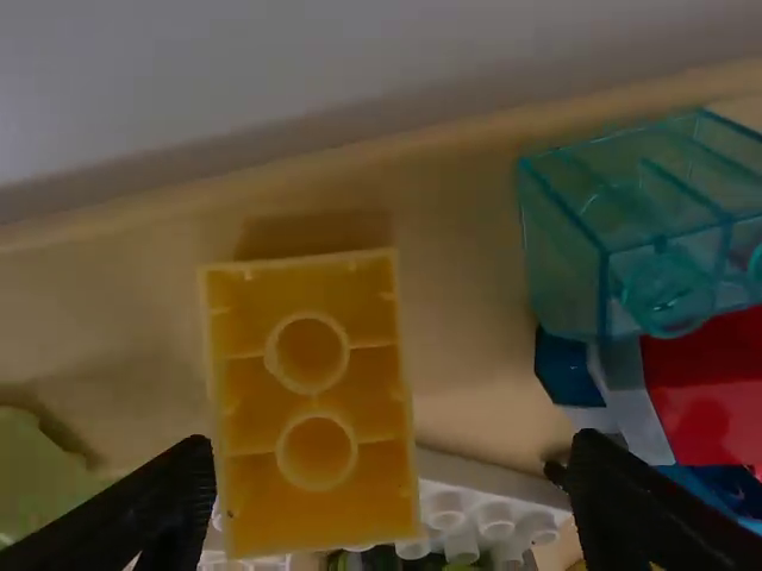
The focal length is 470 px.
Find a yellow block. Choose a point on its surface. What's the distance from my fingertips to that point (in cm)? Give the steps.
Where the fingertips would meet: at (393, 458), depth ≈ 9.5 cm
Yellow block: at (312, 405), depth ≈ 7.8 cm
Ahead = object depth - fingertip depth = 7.8 - 9.5 = -1.7 cm
Right of the fingertips ≈ -1.4 cm
Down from the fingertips ≈ -1.5 cm
Distance = sqrt(ahead^2 + right^2 + down^2) = sqrt((-1.7)^2 + (-1.4)^2 + (-1.5)^2) = 2.7 cm
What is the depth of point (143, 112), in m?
0.069
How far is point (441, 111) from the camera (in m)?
0.074
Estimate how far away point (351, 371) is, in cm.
8.0
